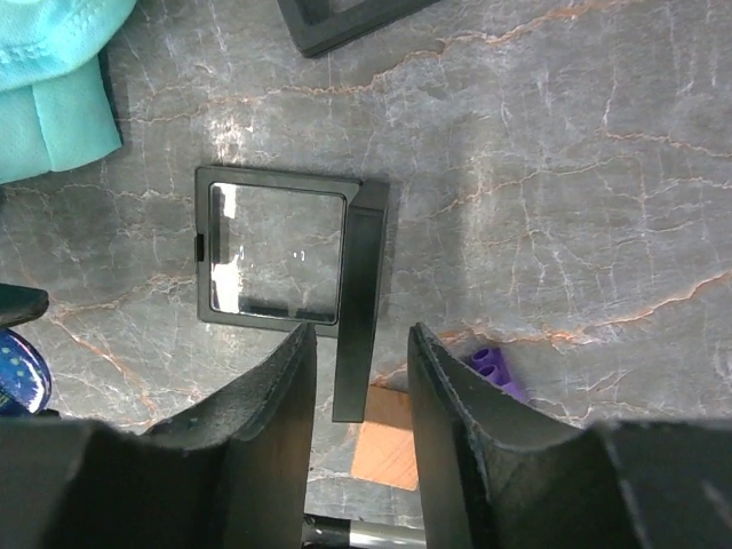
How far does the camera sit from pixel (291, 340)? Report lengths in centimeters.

The depth is 12.6 cm.

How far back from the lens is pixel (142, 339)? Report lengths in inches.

Estimated at 9.4 in.

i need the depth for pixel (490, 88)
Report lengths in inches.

The depth is 7.5 in.

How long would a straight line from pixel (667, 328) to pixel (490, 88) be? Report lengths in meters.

Looks like 0.128 m.

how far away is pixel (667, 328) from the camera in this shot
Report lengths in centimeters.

It's roughly 21.3 cm from the lens.

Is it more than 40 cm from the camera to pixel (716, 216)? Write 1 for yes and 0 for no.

0

